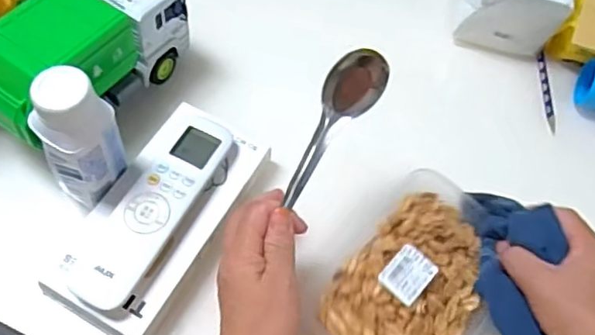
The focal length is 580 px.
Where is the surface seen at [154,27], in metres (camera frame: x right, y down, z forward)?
(-0.123, -0.120, 0.490)

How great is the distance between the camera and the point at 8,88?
1.399 ft

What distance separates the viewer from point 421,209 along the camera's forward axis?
0.474 metres

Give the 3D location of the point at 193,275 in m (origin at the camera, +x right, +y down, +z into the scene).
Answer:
(-0.081, 0.084, 0.453)

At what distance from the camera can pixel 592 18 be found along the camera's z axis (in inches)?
21.51

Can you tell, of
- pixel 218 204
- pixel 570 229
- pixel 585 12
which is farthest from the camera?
pixel 585 12

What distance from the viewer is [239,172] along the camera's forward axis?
0.484m

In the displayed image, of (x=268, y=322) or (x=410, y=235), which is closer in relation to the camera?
(x=268, y=322)

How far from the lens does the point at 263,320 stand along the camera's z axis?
36.6 centimetres

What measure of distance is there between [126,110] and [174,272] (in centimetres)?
16.9

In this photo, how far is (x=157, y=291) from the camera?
0.426m

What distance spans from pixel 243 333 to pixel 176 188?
0.135 meters

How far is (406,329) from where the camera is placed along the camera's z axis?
426 mm

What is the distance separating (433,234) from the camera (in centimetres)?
46.7

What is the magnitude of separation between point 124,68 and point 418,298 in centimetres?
30.2

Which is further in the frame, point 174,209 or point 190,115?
point 190,115

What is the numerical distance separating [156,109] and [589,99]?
414 mm

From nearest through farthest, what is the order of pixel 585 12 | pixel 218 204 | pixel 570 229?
pixel 570 229 < pixel 218 204 < pixel 585 12

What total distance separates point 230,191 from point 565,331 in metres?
0.257

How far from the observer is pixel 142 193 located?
17.48 inches

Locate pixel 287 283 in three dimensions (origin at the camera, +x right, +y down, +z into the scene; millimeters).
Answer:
(-7, 74, 378)

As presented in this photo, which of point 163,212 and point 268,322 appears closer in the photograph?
point 268,322

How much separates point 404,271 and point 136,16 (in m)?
0.292
